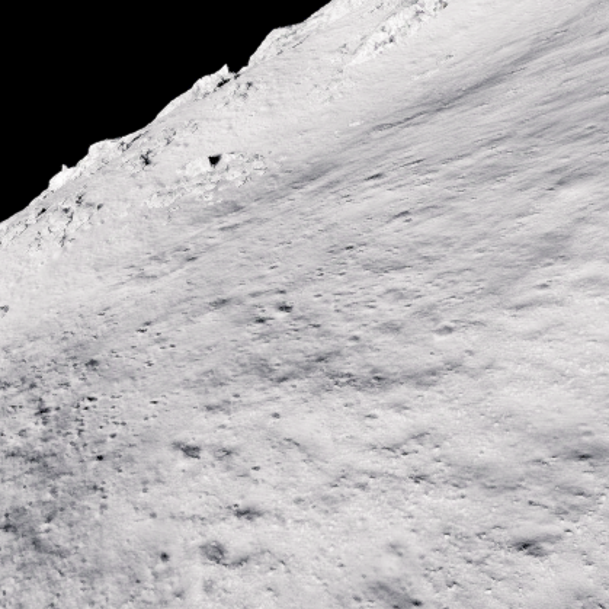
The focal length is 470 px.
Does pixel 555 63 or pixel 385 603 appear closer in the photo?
pixel 385 603

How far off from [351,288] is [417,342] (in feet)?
13.6

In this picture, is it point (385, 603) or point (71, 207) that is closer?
point (385, 603)

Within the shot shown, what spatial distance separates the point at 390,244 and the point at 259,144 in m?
26.3

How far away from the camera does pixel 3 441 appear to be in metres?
18.6

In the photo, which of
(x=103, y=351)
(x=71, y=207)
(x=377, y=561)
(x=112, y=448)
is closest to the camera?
(x=377, y=561)

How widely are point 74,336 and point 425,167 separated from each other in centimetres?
2030

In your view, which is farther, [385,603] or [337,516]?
[337,516]

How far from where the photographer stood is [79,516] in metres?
12.9

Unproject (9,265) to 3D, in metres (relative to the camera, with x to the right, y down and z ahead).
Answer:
(-26.82, -3.62, 42.13)

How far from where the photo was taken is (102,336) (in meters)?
23.3

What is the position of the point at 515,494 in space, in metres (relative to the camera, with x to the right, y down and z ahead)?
(3.74, 3.37, 8.35)

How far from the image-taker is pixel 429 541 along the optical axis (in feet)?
27.5

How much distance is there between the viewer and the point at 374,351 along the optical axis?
1313cm

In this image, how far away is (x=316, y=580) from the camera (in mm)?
8762

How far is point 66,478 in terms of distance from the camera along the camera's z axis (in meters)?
14.6

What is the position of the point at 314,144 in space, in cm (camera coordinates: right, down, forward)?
(77, -1238, 3562)

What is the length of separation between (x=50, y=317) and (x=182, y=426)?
21.8 m

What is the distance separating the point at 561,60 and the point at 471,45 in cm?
1412

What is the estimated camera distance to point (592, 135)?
16.0 m

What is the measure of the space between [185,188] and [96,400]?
2388 cm

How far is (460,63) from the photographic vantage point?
115 feet

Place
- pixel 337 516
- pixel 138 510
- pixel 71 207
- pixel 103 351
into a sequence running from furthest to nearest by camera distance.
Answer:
pixel 71 207, pixel 103 351, pixel 138 510, pixel 337 516
